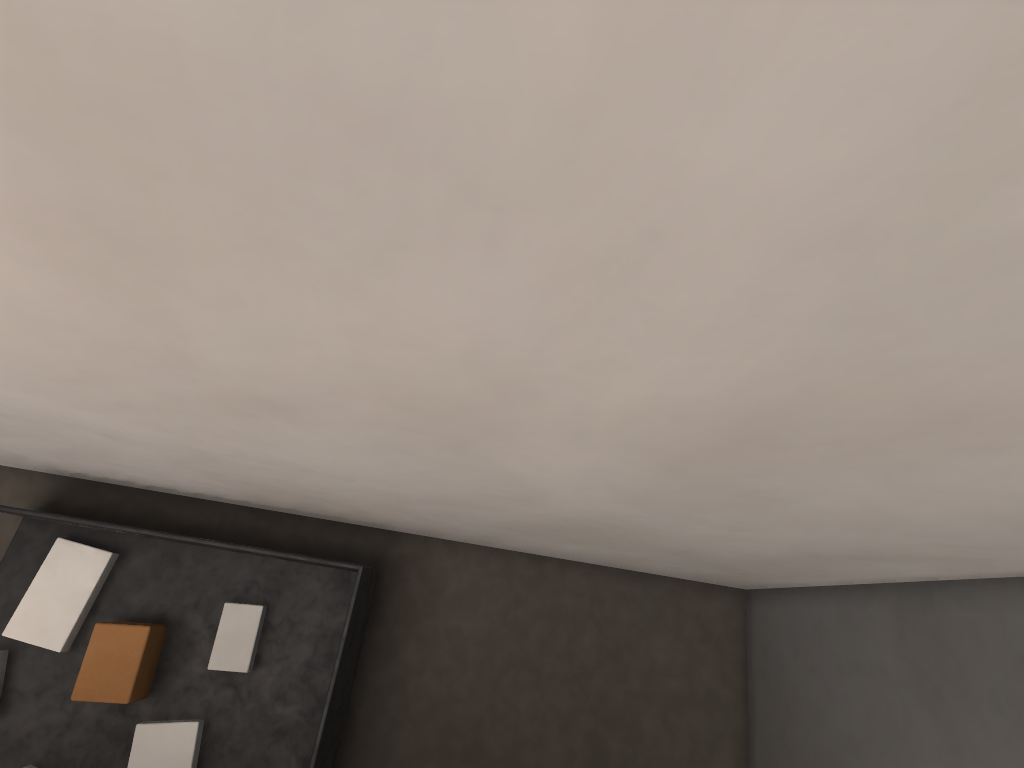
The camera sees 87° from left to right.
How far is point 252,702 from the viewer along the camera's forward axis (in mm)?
1203

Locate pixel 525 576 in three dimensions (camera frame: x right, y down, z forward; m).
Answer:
(0.034, 0.486, 1.357)

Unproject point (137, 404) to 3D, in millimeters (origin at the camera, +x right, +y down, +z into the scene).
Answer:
(-397, 22, 570)

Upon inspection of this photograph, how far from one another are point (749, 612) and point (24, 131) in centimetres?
154.0

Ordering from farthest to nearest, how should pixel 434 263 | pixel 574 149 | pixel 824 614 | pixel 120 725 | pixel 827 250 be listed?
pixel 120 725 > pixel 824 614 > pixel 434 263 > pixel 827 250 > pixel 574 149

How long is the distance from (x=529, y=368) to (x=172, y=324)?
0.24 m

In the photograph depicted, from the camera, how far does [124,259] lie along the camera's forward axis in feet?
0.94

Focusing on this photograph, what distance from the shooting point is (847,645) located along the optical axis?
987mm

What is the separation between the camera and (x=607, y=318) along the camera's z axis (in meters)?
0.27

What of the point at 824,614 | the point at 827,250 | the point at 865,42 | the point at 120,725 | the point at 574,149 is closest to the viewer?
the point at 865,42

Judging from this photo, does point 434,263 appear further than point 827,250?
Yes

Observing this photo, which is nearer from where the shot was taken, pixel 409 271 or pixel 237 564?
pixel 409 271

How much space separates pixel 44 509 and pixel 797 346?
5.623 ft

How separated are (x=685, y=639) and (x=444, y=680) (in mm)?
595

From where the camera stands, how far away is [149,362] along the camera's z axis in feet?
1.43

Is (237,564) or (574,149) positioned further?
(237,564)

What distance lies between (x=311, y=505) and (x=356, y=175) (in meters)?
1.07

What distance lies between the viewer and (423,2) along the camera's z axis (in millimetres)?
138

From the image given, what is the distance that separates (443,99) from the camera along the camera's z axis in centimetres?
16.4

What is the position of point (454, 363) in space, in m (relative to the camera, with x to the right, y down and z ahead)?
(-0.037, -0.013, 0.345)

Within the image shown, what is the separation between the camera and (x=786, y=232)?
19.3 centimetres

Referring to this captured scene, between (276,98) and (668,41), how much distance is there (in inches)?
4.77

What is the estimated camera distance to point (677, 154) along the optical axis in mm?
169
